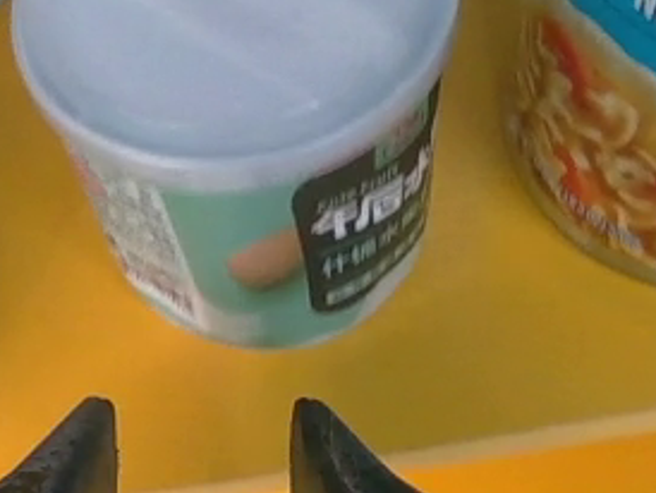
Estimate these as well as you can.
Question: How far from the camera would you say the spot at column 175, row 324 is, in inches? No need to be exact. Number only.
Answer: 7

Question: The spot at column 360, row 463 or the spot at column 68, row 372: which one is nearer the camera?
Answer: spot at column 360, row 463

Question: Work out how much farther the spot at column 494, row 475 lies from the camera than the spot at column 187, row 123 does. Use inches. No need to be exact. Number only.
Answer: 8

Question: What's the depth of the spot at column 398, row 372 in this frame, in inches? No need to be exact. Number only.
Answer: 7

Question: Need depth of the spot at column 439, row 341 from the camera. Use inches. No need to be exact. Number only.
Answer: 7

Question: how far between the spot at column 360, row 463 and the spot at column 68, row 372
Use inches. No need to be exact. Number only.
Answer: 4

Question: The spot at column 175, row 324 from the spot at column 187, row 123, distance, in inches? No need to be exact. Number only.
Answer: 3

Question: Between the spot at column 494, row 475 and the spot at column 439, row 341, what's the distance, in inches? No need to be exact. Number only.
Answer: 6

